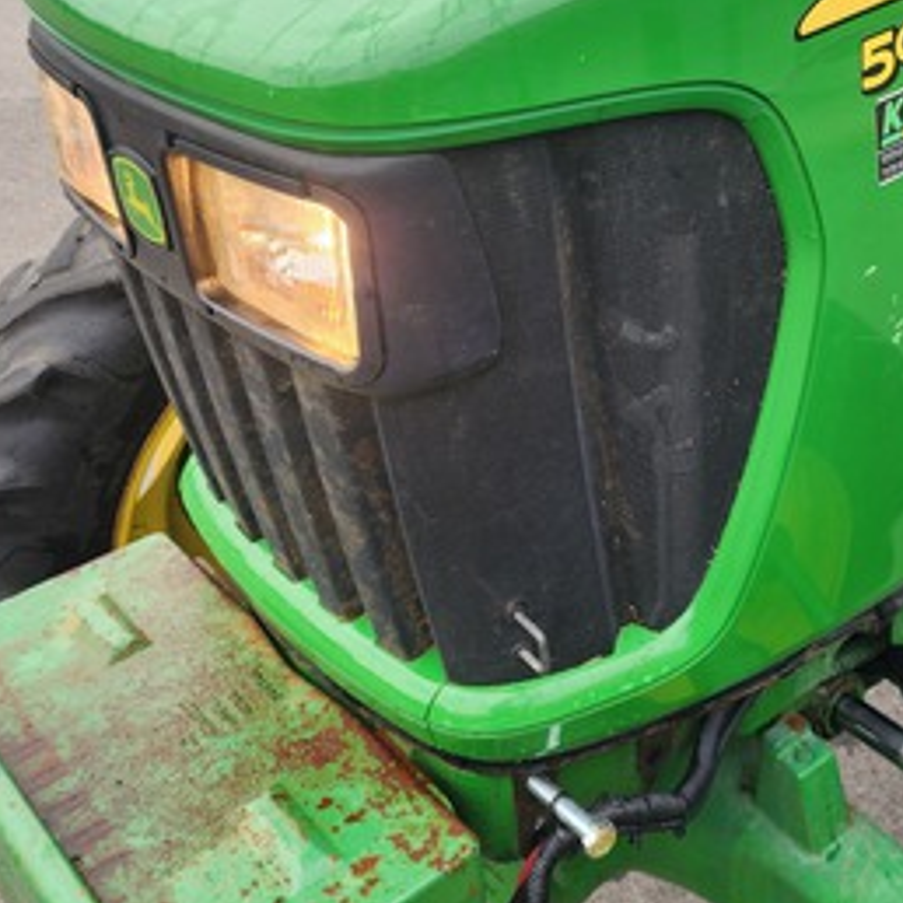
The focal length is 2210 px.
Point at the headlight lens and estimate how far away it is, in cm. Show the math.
Location: (271, 257)
Endpoints: (169, 159), (358, 344)
Apparent span = sqrt((358 - 169)^2 + (344 - 159)^2) = 264 px
True span: about 21.8 cm
Distance = focal length * true span / apparent span = 2210 * 21.8 / 264 = 182.5 cm
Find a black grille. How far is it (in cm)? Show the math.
Location: (537, 425)
Endpoints: (285, 572), (775, 229)
Apparent span = sqrt((775 - 285)^2 + (572 - 229)^2) = 598 px
True span: about 51.7 cm
Distance = focal length * true span / apparent span = 2210 * 51.7 / 598 = 191.1 cm
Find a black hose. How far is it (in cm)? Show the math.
Location: (642, 806)
Endpoints: (526, 897), (747, 705)
Apparent span = sqrt((747 - 526)^2 + (897 - 705)^2) = 293 px
True span: about 28.1 cm
Distance = focal length * true span / apparent span = 2210 * 28.1 / 293 = 211.9 cm
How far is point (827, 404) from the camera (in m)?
1.959
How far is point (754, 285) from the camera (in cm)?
190.8
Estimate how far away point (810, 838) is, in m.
2.276
